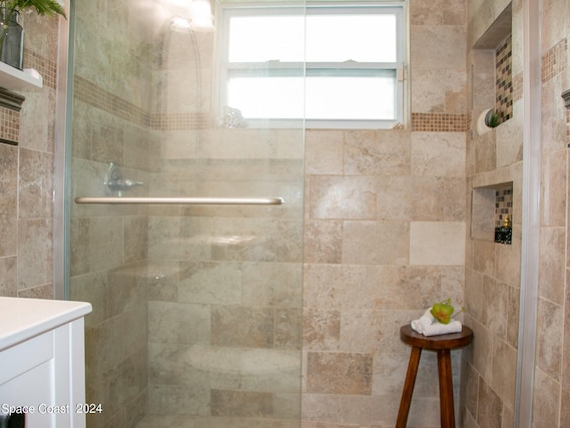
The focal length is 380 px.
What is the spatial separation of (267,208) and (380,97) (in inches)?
47.5

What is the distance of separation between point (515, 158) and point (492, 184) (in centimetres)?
24

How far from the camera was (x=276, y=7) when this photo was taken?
1.39m

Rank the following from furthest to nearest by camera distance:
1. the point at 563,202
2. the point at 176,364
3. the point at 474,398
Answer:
the point at 474,398 → the point at 176,364 → the point at 563,202

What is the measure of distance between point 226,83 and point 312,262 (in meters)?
1.03

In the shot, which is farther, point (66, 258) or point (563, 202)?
point (66, 258)

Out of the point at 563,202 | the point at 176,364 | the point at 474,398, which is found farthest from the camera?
the point at 474,398

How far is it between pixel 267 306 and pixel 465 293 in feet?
3.74

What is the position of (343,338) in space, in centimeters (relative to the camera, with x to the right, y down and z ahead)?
(31, 65, 198)

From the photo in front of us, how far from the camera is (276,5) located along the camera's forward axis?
1388mm

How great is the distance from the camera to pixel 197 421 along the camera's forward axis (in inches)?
55.4

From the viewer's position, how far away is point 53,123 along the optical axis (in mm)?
1480

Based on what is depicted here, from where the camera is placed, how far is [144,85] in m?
1.41

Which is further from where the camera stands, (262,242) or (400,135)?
(400,135)

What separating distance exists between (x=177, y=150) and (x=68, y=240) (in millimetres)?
593

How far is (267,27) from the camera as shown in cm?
139

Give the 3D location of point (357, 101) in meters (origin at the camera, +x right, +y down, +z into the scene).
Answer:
(0.42, -0.65, 2.19)

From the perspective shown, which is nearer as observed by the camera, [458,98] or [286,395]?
[286,395]

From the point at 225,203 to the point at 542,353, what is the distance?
1.21 metres

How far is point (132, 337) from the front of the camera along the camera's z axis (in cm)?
144

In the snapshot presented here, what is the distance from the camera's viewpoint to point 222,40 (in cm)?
137

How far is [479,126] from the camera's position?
180 cm

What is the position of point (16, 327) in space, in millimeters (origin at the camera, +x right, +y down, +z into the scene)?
(-433, 182, 601)
